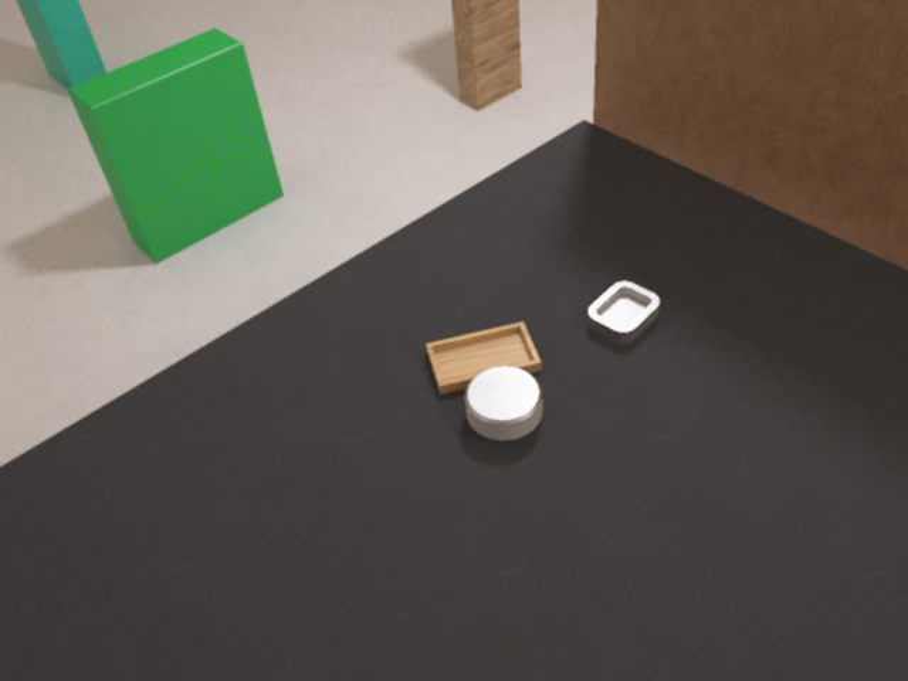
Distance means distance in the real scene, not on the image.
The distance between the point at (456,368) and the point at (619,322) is 21 cm.
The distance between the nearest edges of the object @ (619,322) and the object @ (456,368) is 8 cm.
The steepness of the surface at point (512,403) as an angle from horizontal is 0 deg.
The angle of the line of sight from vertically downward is 45 deg.
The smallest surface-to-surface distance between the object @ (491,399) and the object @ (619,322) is 12 cm.
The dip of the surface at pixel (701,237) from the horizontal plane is 0 deg.
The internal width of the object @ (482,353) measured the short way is 6 cm.
